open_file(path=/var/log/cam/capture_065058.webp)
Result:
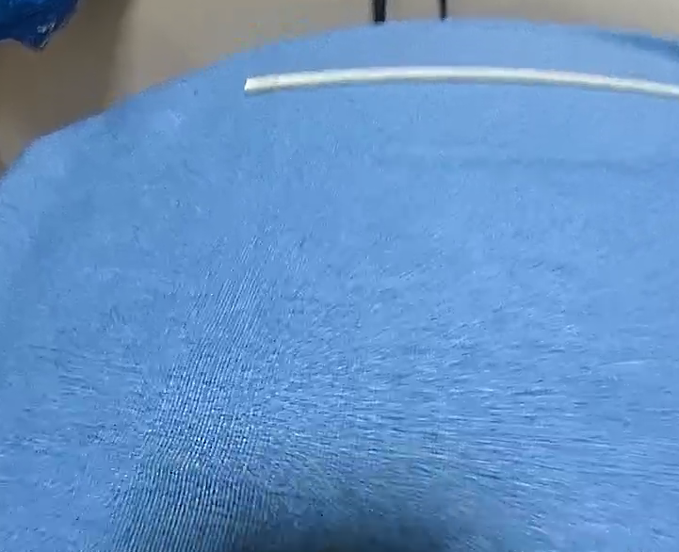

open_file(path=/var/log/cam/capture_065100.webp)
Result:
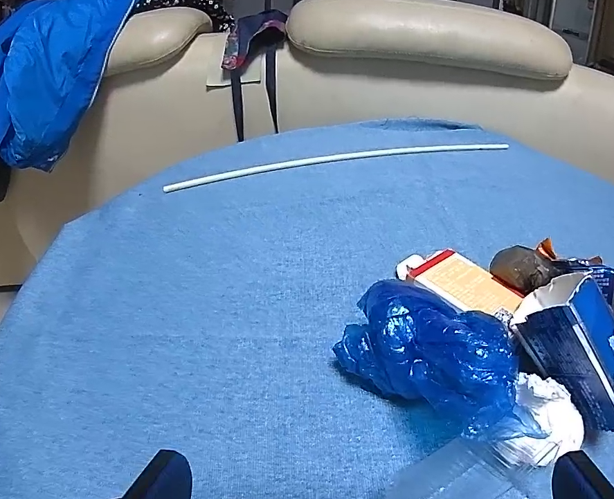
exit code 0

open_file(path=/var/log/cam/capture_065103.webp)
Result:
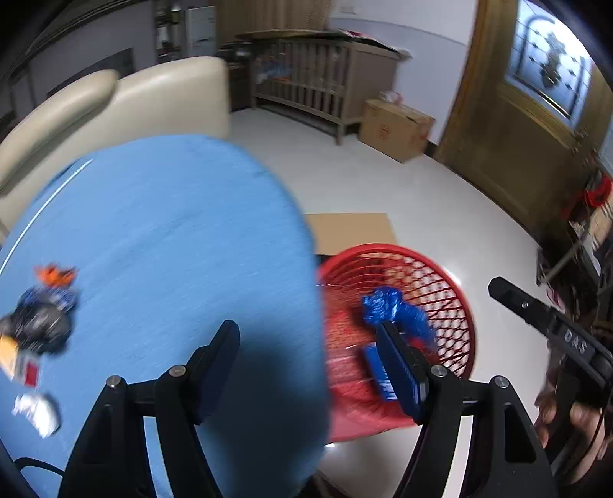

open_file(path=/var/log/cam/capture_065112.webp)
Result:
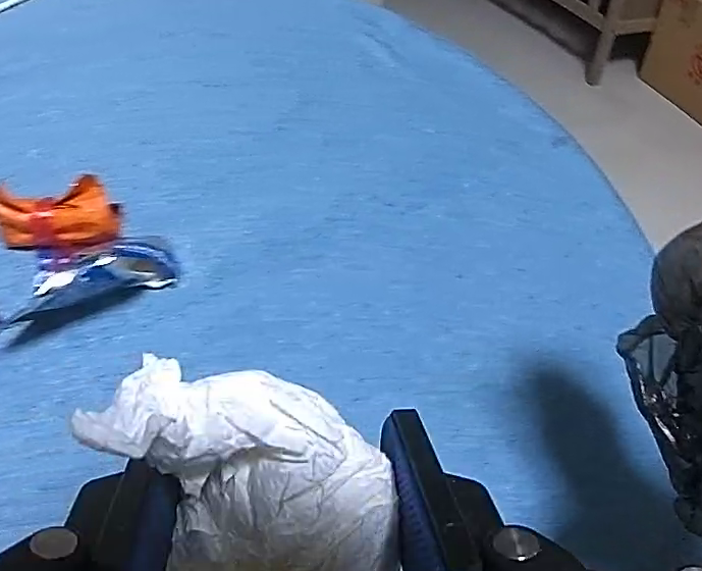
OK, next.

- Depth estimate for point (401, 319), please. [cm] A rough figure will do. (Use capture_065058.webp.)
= 19
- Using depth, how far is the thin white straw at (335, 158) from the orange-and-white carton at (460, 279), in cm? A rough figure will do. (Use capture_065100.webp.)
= 36
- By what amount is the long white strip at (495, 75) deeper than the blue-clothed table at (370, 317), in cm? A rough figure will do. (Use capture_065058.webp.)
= 18
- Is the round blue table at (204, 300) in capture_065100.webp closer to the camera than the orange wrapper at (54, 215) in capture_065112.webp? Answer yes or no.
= No.
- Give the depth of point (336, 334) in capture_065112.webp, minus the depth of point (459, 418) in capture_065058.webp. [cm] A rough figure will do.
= 13
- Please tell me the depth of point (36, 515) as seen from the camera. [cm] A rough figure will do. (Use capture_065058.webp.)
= 14
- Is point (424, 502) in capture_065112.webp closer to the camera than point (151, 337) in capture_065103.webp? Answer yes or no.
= Yes.
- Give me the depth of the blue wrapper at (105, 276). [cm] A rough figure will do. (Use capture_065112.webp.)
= 27
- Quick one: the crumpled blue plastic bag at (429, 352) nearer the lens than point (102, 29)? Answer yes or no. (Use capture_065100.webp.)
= Yes.
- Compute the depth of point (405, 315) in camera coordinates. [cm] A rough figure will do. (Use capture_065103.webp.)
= 31
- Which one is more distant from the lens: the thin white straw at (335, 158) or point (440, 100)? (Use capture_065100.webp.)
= point (440, 100)
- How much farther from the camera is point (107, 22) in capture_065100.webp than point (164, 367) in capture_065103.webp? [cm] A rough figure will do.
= 53
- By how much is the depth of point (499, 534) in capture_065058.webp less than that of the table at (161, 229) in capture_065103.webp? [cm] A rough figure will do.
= 12
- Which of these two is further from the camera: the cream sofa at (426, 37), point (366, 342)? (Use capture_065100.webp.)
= cream sofa at (426, 37)
